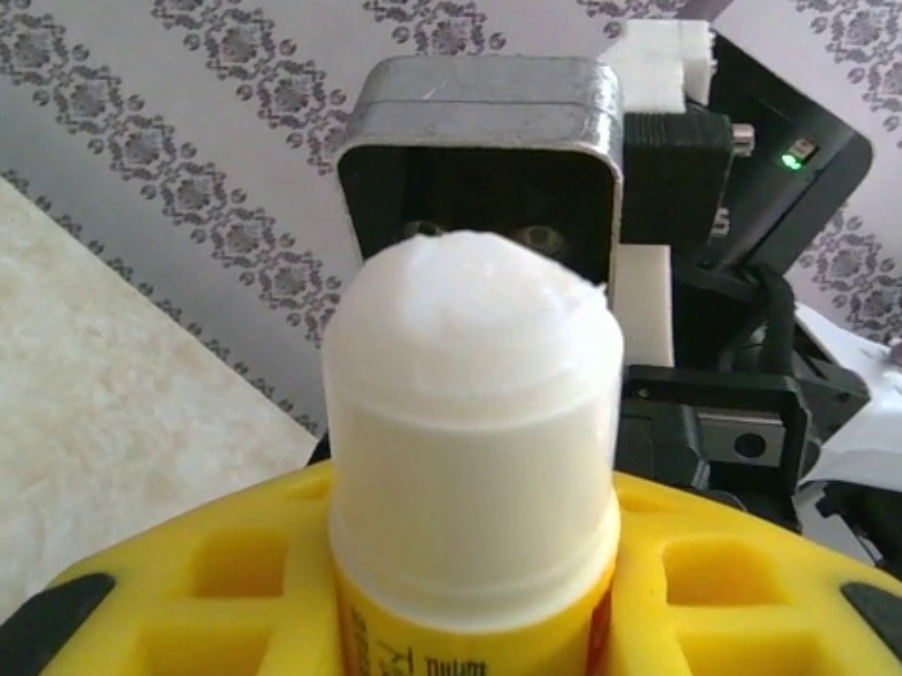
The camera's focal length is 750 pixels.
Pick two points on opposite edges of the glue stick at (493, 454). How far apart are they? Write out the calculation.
Physical size ≈ 2.1 cm
Opposite edges: (335, 454), (612, 454)
Apparent size = 612 - 335 = 277 px
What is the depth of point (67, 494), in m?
0.46
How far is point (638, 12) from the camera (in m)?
0.63
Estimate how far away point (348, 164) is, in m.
0.12
